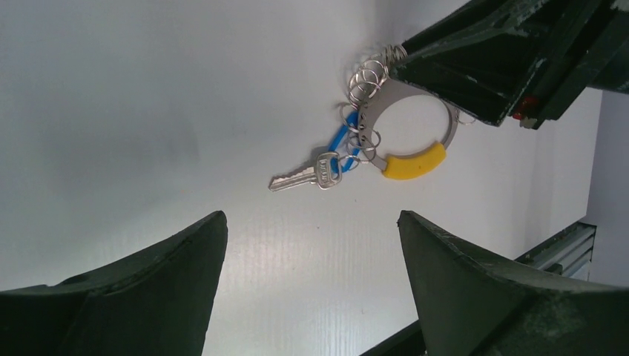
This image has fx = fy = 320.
Please report the distance between the lens and the point at (263, 179).
=> about 8 inches
what's the real distance the point at (571, 80) to the point at (469, 253)
=> about 5 inches
Give me the depth of the point at (466, 124).
=> about 12 inches
Tell me if the point at (524, 340) is farther away than the point at (187, 262). (Y/N)
=> N
How far is the point at (571, 80) from me, looking through this camera?
=> about 6 inches
I want to know how far the point at (469, 253) is from the camera.
=> about 4 inches
Estimate depth: the point at (510, 47).
=> about 7 inches
